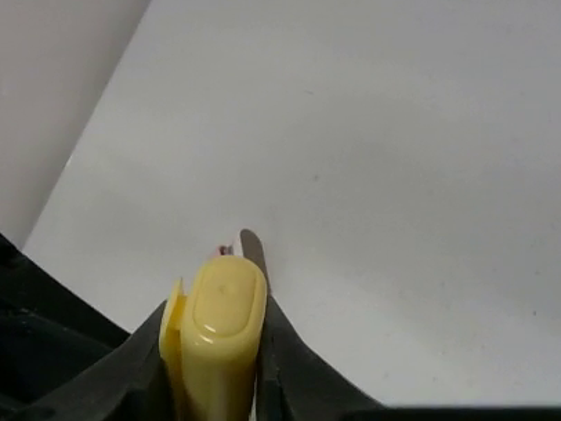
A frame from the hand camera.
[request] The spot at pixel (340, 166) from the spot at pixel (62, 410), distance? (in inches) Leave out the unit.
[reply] 13.4
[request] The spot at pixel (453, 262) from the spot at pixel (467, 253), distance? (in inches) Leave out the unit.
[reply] 0.4
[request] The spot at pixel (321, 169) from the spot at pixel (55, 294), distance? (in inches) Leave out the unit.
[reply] 11.1
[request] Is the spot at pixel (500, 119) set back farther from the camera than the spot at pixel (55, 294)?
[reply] Yes
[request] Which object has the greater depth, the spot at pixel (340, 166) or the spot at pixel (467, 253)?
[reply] spot at pixel (340, 166)
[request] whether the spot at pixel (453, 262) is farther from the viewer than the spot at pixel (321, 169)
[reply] No
